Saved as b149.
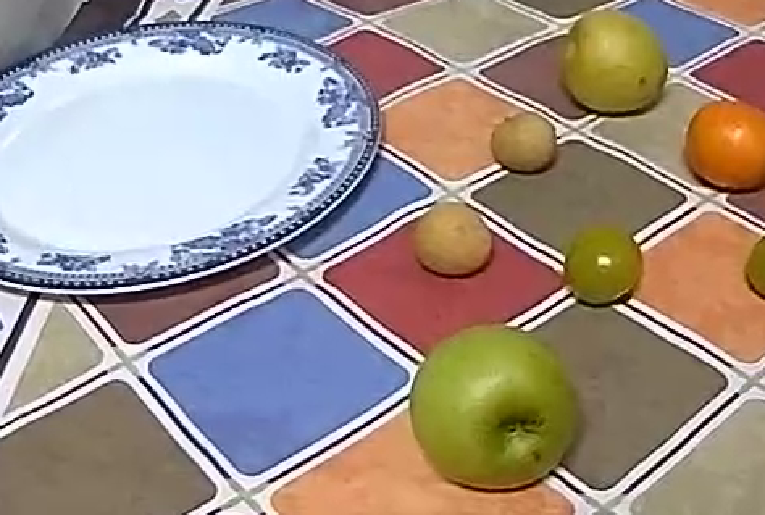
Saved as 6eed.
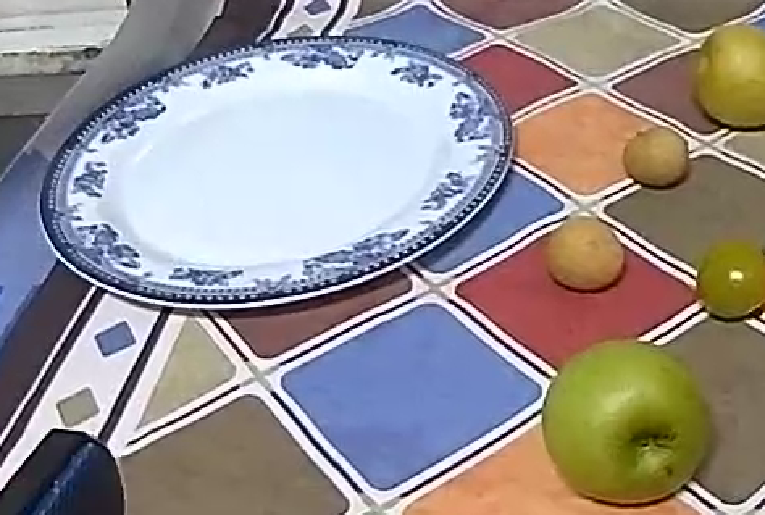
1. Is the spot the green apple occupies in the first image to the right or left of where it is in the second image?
left
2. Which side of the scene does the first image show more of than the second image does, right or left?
right
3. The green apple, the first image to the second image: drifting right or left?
right
